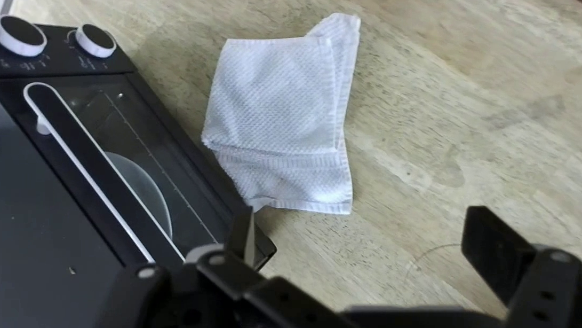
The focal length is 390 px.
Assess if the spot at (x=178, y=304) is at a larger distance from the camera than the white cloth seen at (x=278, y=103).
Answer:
No
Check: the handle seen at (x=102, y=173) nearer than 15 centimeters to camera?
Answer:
No
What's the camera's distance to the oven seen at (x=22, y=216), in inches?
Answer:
13.3 inches
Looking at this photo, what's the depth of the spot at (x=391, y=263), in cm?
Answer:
46.0 centimeters
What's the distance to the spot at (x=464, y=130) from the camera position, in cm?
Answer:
41.9 centimeters
